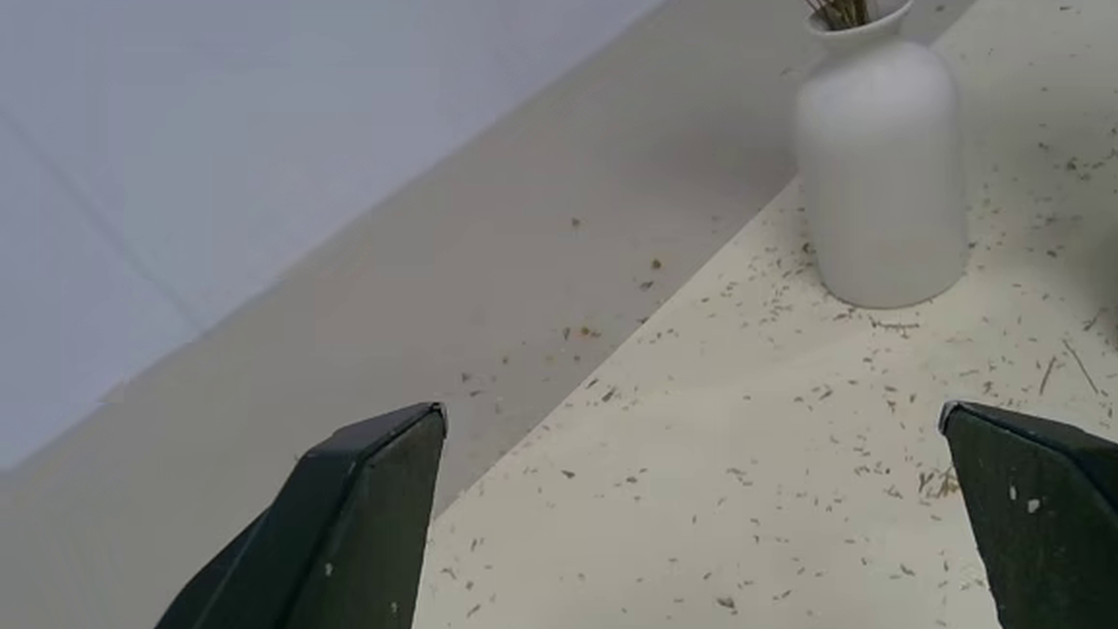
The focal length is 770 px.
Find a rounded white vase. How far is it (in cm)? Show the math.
Location: (879, 138)
Opposite edges: (798, 155), (960, 145)
Span in the image = √((960 − 798)² + (155 − 145)²) = 162 px
Real span ≈ 7.3 cm
Depth = focal length × real span ÷ span in the image = 770 × 7.3 ÷ 162 = 34.7 cm
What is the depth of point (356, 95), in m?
0.660
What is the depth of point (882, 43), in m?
0.320
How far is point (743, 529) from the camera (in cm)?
32.0
